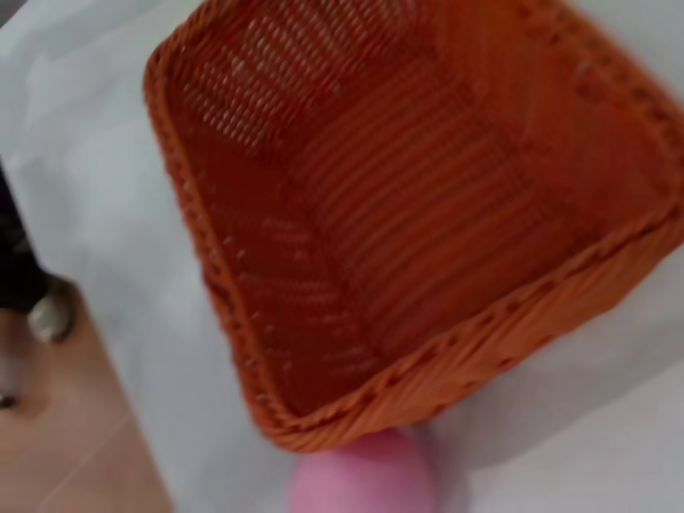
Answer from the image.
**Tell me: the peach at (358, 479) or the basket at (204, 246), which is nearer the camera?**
The peach

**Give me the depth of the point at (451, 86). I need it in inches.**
About 15.2 in

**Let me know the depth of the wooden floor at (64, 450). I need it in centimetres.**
About 152.5 cm

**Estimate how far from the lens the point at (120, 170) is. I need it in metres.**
About 0.521 m

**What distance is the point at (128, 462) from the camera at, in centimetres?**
About 141.5 cm

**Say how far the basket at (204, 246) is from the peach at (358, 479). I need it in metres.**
About 0.135 m

